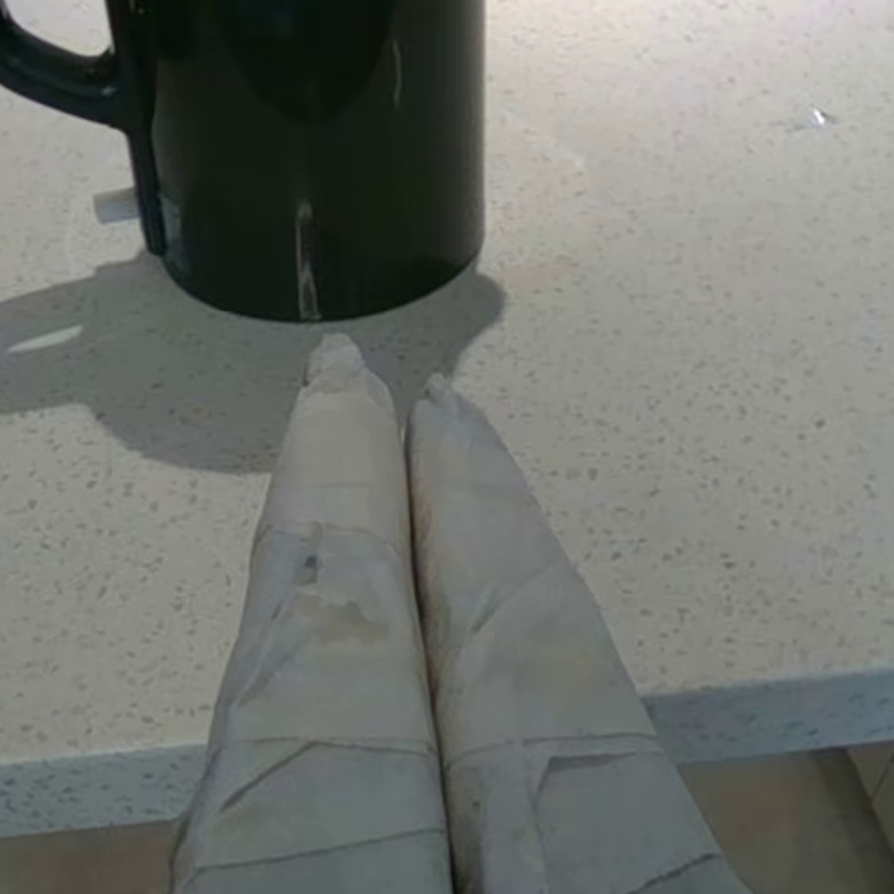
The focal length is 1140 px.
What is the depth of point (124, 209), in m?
0.514
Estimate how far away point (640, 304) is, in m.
0.438
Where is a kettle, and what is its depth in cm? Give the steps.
Location: (297, 71)
Opposite edges: (11, 90), (484, 90)
Span in the image = 484 − 11 = 473 px
Actual span ≈ 17.2 cm
Depth = focal length × actual span ÷ span in the image = 1140 × 17.2 ÷ 473 = 41.5 cm
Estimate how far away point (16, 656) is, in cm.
33.7
